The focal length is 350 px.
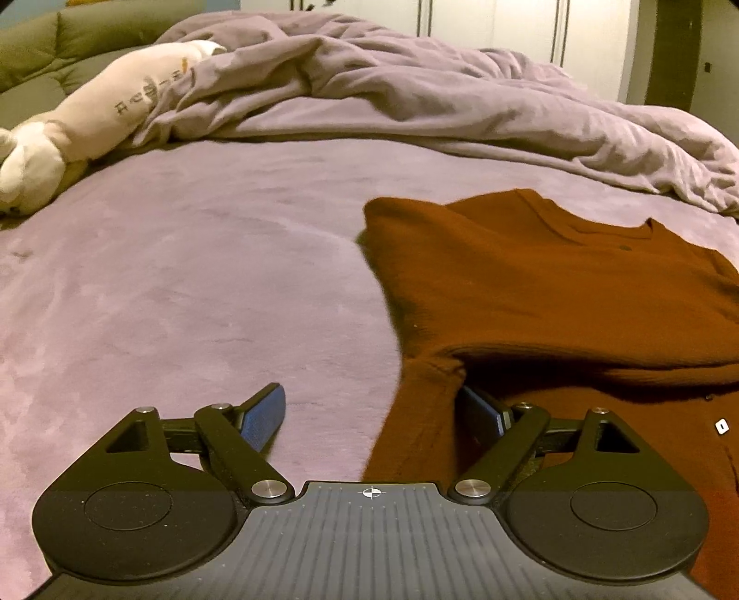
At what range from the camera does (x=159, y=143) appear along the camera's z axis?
1.659 feet

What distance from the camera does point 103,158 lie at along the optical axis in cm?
48.6

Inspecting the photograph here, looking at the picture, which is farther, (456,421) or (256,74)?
(256,74)

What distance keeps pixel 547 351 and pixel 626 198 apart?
0.439m

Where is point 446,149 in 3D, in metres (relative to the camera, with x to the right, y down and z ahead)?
(0.113, -0.232, 0.469)

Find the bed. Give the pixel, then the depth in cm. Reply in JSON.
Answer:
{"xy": [161, 276], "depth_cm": 23.1}

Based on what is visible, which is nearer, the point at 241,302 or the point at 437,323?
the point at 437,323

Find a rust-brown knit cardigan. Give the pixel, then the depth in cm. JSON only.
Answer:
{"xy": [545, 286], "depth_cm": 18.5}

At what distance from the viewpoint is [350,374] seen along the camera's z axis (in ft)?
0.574

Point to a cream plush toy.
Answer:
(93, 124)

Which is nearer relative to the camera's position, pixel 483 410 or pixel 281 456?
pixel 483 410

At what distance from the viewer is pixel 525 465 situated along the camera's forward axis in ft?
0.240

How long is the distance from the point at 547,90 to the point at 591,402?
67.5 centimetres

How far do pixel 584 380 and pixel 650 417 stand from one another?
0.157ft

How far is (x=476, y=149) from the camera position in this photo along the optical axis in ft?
1.509

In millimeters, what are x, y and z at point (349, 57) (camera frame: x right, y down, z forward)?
(-37, -438, 494)

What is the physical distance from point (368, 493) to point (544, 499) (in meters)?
0.035

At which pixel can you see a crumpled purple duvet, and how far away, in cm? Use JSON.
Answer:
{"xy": [415, 93], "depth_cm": 45.4}

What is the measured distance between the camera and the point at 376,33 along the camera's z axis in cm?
69.1

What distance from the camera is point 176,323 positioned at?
0.196 m

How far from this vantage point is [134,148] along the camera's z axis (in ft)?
1.633
